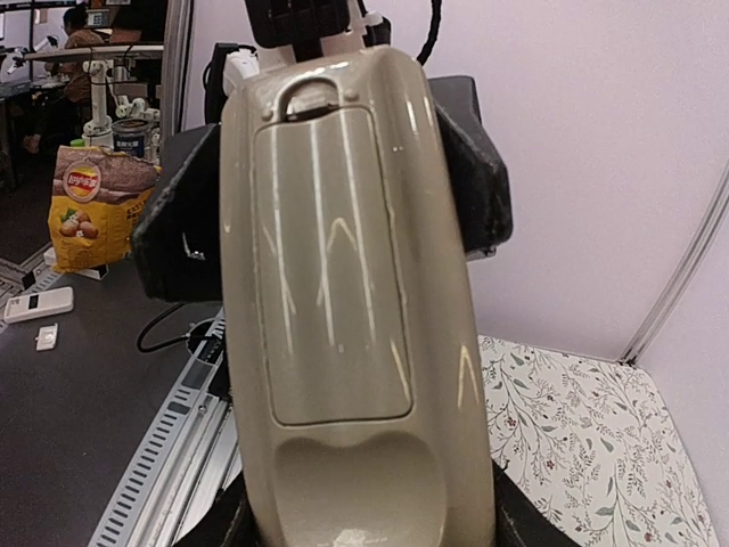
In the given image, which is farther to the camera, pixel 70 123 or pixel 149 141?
pixel 70 123

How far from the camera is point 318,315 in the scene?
0.206 feet

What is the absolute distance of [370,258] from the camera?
6.3cm

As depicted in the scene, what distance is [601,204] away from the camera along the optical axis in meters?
0.595

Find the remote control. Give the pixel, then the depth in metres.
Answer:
[342, 285], 0.063 metres

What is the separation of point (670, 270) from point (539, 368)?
1.204ft

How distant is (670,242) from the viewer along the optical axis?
60.9 cm

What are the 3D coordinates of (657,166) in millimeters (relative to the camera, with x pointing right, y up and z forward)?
(519, 185, 541)

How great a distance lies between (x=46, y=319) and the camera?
477 millimetres

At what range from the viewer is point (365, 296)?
62mm

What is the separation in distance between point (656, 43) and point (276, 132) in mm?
697

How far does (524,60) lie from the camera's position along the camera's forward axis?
494 mm

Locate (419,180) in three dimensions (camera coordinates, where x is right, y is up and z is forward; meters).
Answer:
(0.010, 0.016, 0.068)

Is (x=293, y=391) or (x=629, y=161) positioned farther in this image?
(x=629, y=161)

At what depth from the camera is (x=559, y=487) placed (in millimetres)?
434

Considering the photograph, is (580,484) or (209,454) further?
(580,484)

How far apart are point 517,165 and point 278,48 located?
54.3 centimetres

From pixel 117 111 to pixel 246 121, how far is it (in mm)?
1219
